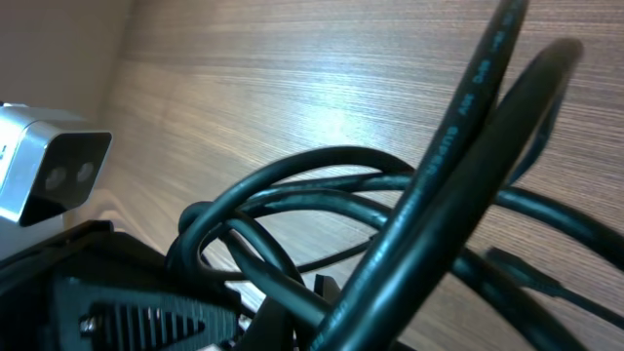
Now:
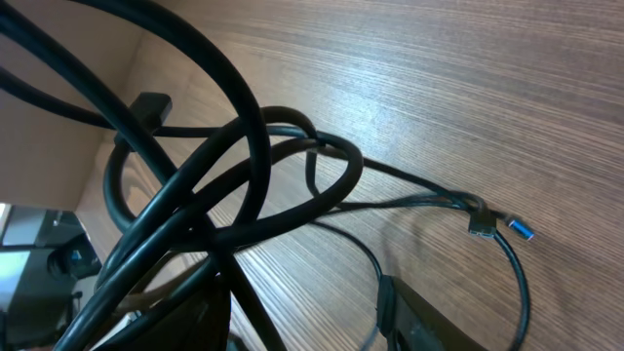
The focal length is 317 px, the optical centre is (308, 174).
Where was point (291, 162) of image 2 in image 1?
hidden
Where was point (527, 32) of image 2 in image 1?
[465, 31]
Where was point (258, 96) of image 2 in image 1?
[232, 120]
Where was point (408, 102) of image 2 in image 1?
[371, 107]
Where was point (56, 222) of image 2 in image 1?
hidden
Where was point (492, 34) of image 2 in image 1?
[435, 36]
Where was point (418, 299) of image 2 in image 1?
on the gripper
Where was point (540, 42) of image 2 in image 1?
[477, 38]
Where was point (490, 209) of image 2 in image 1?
hidden
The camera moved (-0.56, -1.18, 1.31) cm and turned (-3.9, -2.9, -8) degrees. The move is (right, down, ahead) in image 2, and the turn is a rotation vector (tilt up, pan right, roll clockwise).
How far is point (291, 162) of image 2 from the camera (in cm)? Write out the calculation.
In image 1: hidden, so can't triangulate
Depth ≈ 40.1 cm
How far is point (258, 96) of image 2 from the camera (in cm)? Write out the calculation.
In image 1: (232, 120)
Lens distortion: small
Corrected for the turn = (232, 120) rotated by (3.9, 2.9, 8) degrees = (257, 89)
Shift in y = 89 - 96 = -7 px, too small to triangulate
Depth ≈ 45.5 cm
